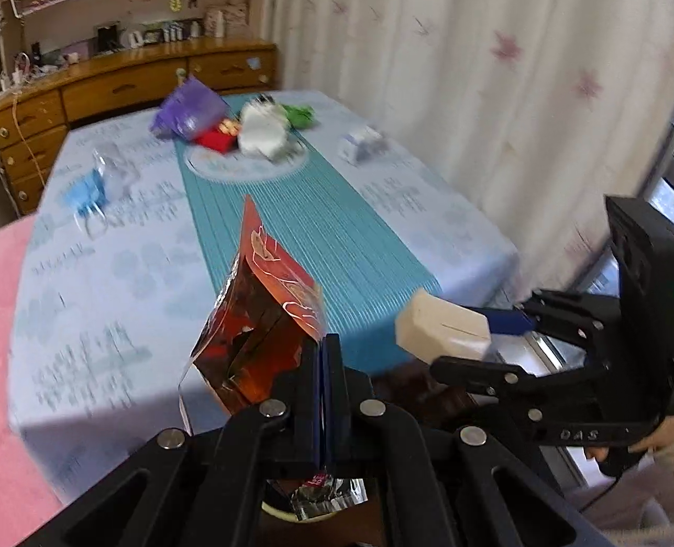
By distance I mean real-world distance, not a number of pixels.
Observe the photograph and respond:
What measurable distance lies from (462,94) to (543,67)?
0.178 meters

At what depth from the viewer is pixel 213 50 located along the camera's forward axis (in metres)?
0.896

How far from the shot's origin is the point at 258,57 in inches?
39.34

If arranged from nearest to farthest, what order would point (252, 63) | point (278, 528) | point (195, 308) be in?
point (195, 308), point (278, 528), point (252, 63)

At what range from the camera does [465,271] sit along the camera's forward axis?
0.381 metres

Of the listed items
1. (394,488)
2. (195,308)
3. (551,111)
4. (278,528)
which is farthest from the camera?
(278,528)

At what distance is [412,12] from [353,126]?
29.4 centimetres

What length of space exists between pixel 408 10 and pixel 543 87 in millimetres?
341

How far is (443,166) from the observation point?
23.44 inches

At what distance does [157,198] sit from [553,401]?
0.463 m

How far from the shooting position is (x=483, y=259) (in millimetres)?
404

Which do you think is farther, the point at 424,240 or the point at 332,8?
the point at 332,8

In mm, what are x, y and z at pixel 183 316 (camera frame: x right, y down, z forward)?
(-141, 41, 273)

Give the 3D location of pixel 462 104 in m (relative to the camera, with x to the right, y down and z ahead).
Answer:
(0.236, -0.306, 0.503)

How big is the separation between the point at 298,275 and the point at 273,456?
3.53 inches

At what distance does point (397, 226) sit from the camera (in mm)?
416

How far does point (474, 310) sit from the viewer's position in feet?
0.676

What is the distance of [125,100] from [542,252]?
1.297 m

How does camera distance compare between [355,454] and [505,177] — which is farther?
[505,177]

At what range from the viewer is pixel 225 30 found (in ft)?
3.651

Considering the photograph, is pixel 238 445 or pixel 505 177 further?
pixel 505 177

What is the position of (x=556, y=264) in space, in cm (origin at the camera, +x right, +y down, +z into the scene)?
(35.6, -1.1, 43.4)

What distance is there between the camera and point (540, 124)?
0.386m
